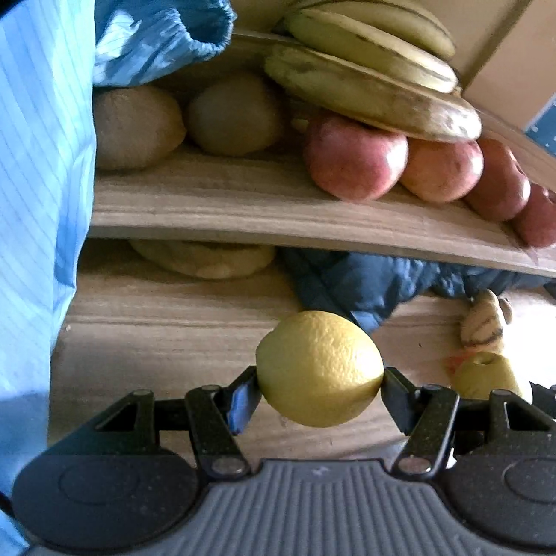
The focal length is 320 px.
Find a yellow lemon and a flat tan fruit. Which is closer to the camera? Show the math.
Yellow lemon: pixel (318, 367), depth ≈ 11.8 cm
Flat tan fruit: pixel (202, 257), depth ≈ 19.0 cm
Depths: 11.8 < 19.0
Closer: yellow lemon
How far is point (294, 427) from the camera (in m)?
0.187
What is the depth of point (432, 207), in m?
0.229
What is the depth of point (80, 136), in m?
0.090
